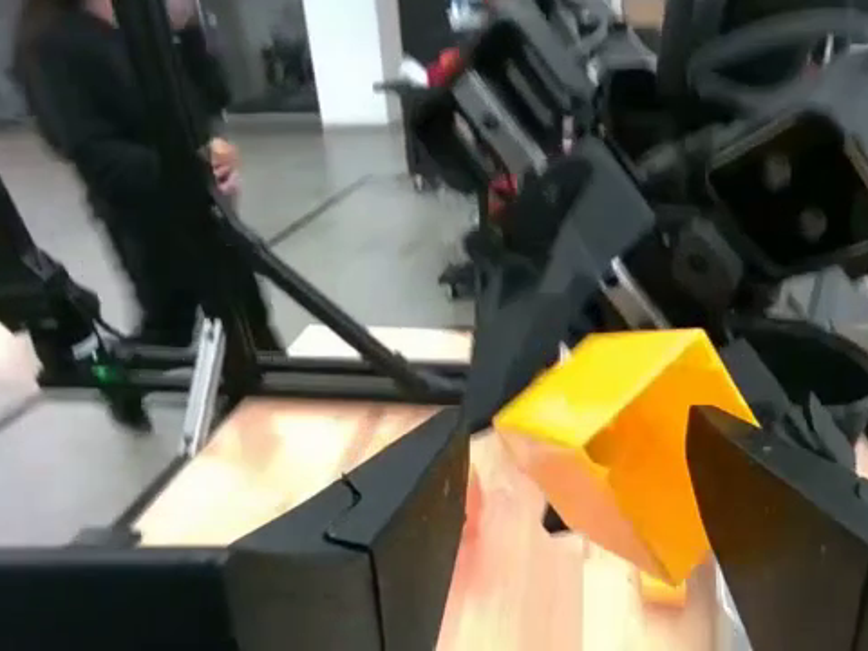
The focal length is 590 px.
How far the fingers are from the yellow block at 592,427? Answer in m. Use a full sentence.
The yellow block at 592,427 lies roughly 0.014 meters from the fingertips.
